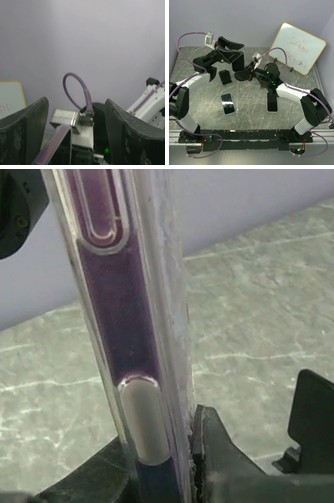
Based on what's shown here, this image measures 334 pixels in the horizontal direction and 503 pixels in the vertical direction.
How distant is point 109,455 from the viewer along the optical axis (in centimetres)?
9.8

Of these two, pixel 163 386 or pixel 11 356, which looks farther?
pixel 11 356

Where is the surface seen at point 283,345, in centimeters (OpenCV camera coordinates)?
(13.1, 1.1, 50.5)

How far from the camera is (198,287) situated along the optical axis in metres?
0.634

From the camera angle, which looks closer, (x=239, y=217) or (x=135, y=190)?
(x=135, y=190)

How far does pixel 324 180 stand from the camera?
0.712 m

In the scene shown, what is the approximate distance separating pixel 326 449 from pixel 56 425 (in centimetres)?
30.3

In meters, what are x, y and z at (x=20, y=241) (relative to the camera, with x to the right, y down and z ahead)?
(-0.065, -0.042, 0.214)

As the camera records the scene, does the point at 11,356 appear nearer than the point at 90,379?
No

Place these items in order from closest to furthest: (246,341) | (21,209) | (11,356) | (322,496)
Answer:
(322,496)
(21,209)
(246,341)
(11,356)

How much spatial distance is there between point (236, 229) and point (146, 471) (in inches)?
26.44

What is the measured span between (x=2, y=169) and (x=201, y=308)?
42.3 centimetres

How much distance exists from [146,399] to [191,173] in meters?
0.623

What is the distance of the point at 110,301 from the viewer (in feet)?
0.231

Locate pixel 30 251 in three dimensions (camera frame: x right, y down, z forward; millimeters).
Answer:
(-189, -117, 663)

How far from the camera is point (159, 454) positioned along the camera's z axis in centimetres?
8.4

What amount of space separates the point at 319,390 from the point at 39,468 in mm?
302

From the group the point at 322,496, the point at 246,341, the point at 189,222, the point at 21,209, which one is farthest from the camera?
the point at 189,222

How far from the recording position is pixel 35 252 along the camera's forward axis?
66.5 cm

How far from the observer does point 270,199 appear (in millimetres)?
706

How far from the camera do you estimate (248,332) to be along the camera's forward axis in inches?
21.11

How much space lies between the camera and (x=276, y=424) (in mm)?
431

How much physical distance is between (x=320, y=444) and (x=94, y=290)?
31.5cm
